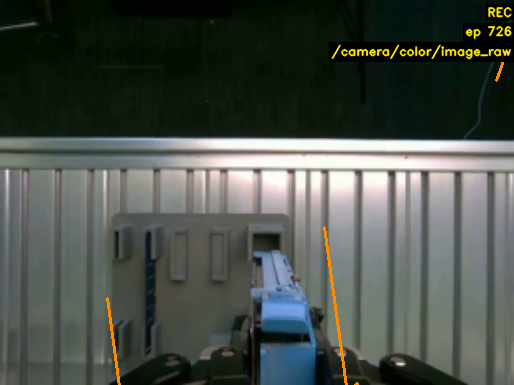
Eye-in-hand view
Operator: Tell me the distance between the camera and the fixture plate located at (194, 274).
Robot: 0.366 meters.
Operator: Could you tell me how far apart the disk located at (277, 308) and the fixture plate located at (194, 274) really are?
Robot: 0.250 meters.
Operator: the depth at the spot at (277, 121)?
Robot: 1.188 meters.
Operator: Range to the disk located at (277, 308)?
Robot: 0.132 meters.
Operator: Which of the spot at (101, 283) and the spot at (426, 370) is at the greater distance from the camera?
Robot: The spot at (101, 283).
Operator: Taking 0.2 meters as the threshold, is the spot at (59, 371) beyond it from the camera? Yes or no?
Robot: Yes.
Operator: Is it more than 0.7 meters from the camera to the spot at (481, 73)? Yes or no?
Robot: Yes.
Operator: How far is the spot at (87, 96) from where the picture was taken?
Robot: 1.188 meters.
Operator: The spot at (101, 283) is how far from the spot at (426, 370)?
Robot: 0.365 meters.
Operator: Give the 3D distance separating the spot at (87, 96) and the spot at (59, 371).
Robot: 1.080 meters.
